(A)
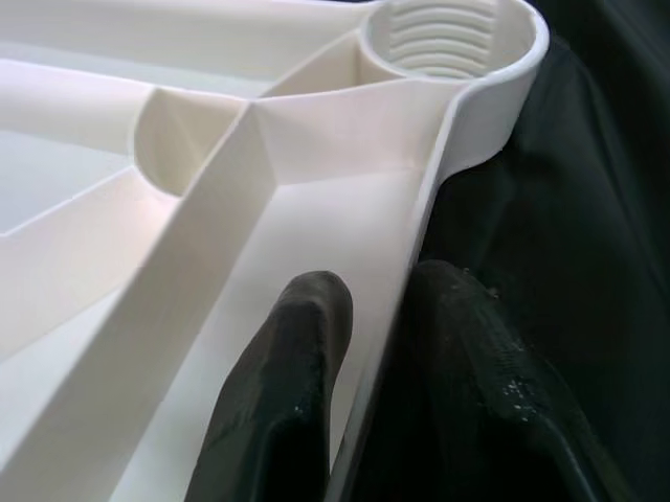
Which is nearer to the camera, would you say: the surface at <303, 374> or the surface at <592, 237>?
surface at <303, 374>

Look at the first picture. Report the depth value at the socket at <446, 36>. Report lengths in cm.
16

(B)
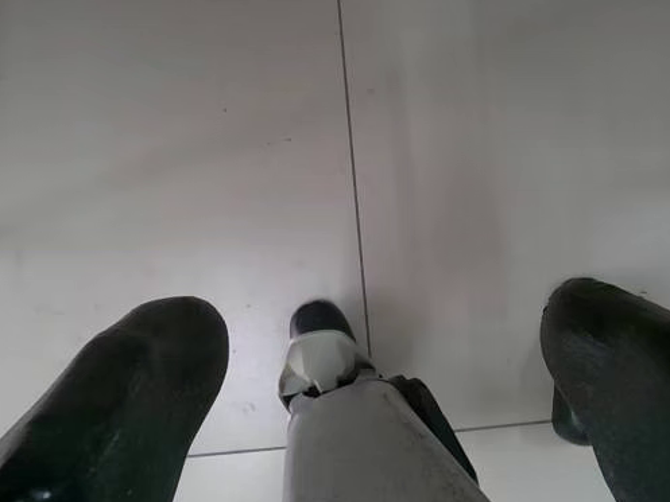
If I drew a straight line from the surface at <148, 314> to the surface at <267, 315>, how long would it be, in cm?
53

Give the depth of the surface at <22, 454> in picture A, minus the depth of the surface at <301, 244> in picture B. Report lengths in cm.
-53

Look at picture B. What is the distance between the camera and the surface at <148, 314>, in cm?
9

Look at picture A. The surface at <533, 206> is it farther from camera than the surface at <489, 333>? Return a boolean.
True

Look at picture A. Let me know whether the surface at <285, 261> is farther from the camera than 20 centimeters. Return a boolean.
False

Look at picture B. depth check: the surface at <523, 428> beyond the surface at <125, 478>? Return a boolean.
True

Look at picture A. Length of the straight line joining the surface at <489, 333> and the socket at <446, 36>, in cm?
13

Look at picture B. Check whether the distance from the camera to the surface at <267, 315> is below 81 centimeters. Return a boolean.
True

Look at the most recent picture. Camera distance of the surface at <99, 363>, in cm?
7

